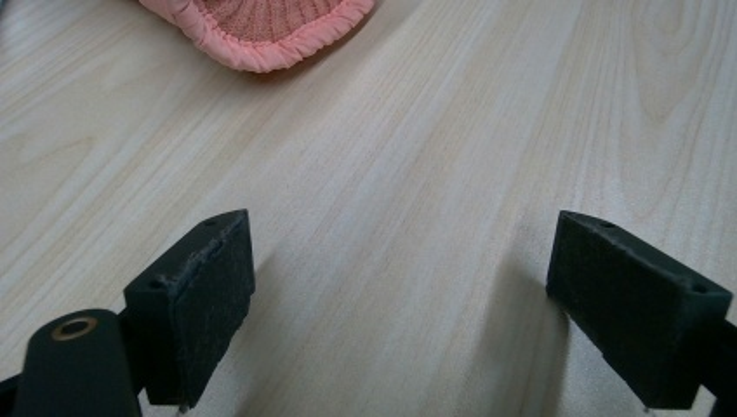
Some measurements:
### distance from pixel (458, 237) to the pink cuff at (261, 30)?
About 3.7in.

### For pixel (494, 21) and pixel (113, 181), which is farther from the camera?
Pixel (494, 21).

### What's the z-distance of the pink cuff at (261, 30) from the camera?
About 5.0in.

